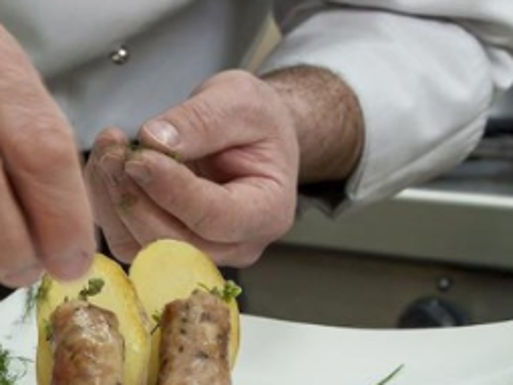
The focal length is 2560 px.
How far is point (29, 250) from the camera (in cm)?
94.7
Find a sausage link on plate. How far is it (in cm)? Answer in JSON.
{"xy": [85, 379], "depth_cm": 99.3}
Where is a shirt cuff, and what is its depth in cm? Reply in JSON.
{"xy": [397, 95], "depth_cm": 132.9}
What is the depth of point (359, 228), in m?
1.575
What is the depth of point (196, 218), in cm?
113.5
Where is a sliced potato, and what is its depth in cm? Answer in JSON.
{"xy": [129, 325], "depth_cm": 105.9}
